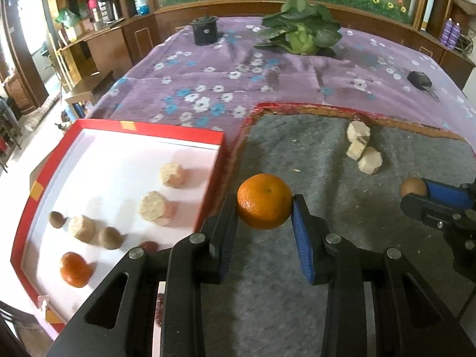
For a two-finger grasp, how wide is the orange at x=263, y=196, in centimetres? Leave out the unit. 3.0
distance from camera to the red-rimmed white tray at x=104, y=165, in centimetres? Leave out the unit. 20.0
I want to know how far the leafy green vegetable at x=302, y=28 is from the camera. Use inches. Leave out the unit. 13.1
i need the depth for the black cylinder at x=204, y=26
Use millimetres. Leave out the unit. 394
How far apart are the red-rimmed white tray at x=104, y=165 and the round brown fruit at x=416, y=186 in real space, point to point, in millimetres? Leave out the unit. 327
